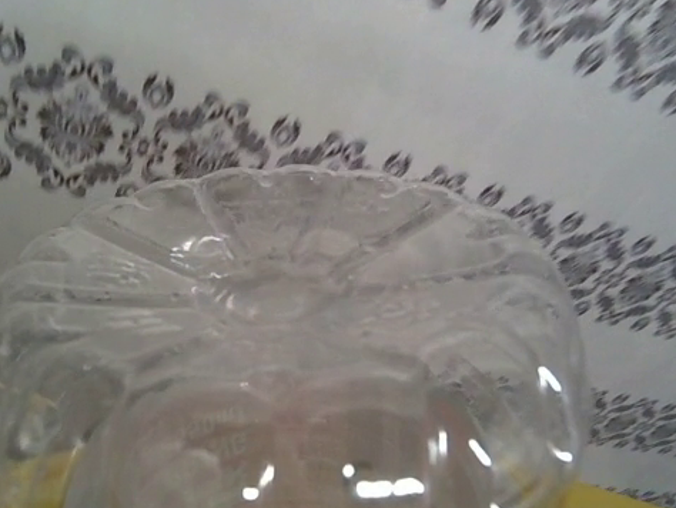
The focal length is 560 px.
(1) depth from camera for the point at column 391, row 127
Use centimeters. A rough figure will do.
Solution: approx. 27 centimeters
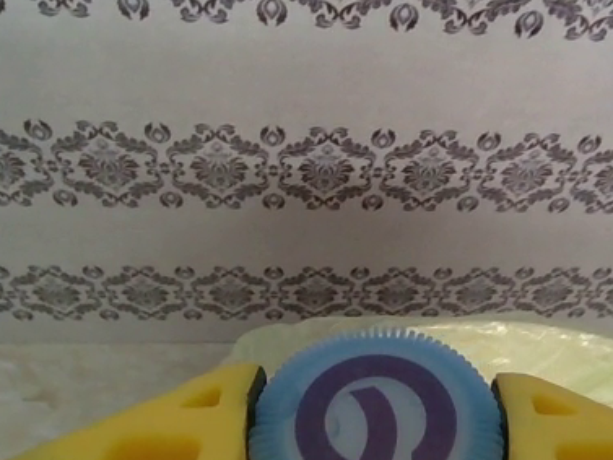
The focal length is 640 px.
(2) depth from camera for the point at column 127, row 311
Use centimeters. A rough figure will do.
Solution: approx. 49 centimeters
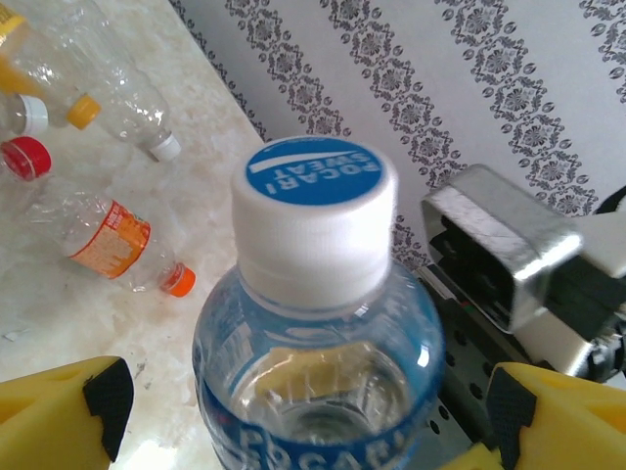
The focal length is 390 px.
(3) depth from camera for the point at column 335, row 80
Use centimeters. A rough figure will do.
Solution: approx. 61 centimeters
